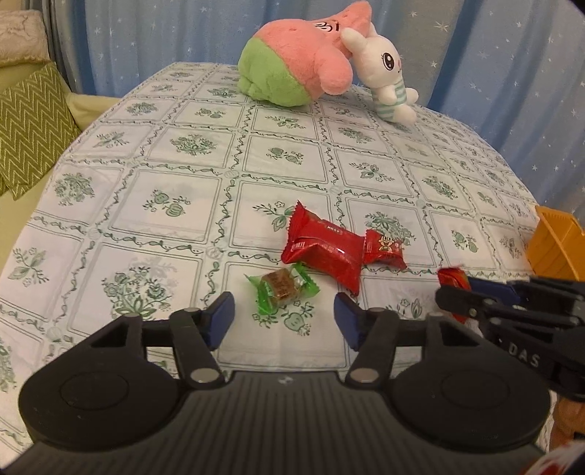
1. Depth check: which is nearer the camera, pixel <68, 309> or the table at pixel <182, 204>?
Pixel <68, 309>
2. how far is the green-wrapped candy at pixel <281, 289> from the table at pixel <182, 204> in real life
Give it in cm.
11.4 centimetres
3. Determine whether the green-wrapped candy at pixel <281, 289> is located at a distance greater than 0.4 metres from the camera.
No
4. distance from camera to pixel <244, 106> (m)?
0.358 metres
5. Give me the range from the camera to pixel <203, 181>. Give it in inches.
9.5 inches
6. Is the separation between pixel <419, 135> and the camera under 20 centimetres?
No
